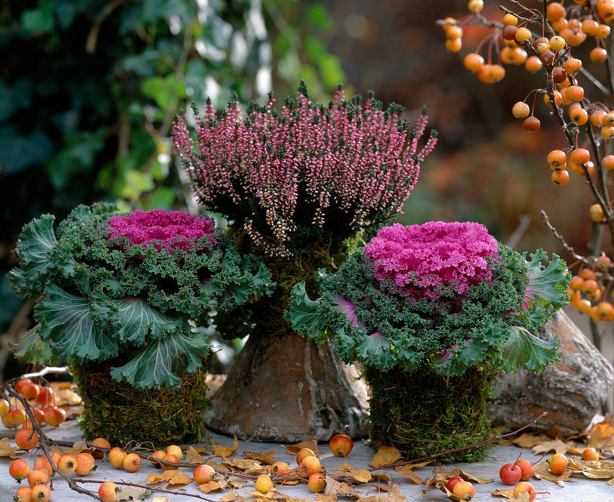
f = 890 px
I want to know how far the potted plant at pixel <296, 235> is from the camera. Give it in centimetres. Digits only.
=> 92.6
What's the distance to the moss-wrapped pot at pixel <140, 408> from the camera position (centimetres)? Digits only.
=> 89.3
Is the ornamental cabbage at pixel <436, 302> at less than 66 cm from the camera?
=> Nope.
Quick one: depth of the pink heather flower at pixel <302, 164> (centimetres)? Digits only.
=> 90.2
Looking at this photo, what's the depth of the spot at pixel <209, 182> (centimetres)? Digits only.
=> 92.9
